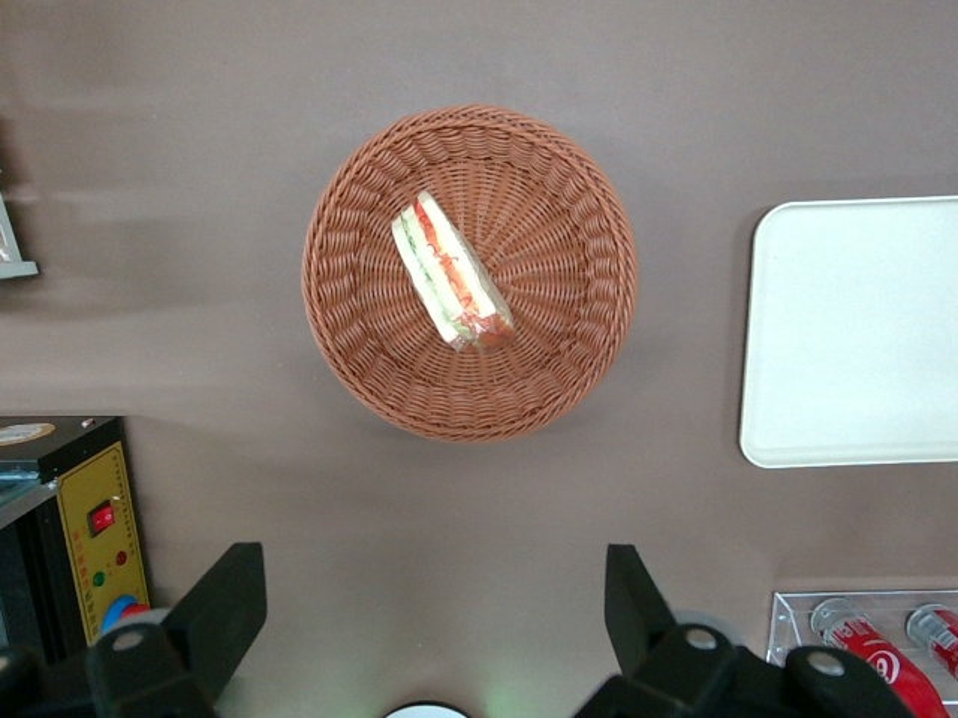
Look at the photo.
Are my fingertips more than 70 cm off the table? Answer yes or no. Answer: no
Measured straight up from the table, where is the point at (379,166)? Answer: 4.3 cm
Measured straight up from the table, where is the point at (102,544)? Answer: 6.5 cm
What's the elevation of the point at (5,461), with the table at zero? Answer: 11.5 cm
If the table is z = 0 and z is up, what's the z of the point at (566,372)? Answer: 3.6 cm
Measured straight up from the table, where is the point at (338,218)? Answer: 4.4 cm
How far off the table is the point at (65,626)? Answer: 12.5 cm
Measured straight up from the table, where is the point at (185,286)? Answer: 0.0 cm
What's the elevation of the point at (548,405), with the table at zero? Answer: 5.1 cm
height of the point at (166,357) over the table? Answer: 0.0 cm
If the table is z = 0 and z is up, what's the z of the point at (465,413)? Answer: 3.5 cm
